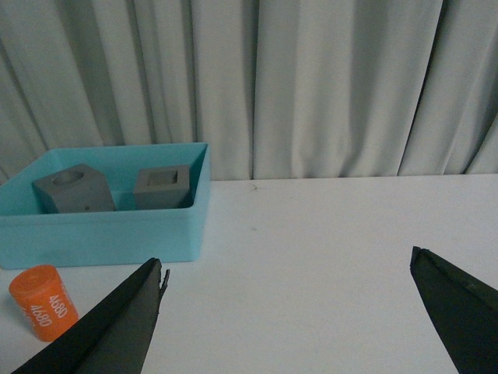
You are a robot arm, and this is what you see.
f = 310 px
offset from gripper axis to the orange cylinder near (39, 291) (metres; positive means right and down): [-0.23, 0.19]
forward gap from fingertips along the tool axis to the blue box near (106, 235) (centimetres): 27
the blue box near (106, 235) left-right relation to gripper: left
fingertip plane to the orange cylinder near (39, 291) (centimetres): 15
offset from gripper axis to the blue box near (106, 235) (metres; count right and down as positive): [-0.21, 0.20]
